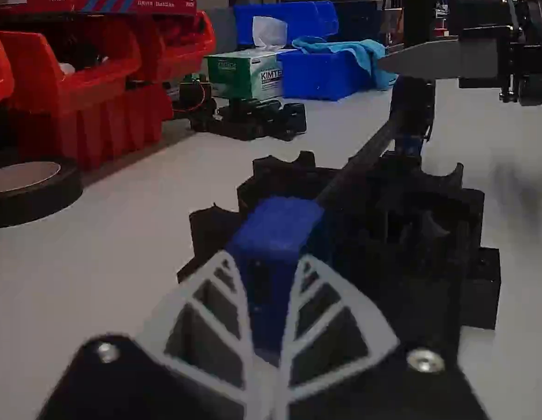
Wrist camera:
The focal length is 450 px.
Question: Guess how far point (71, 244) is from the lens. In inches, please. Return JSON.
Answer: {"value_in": 12.5}

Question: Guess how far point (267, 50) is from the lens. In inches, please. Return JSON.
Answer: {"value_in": 30.1}

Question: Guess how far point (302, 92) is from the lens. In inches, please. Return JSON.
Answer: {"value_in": 28.6}

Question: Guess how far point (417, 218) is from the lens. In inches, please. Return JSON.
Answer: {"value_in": 7.9}

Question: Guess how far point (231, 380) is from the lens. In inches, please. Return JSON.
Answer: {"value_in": 3.5}

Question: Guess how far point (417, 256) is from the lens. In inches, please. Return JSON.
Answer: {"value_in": 6.9}

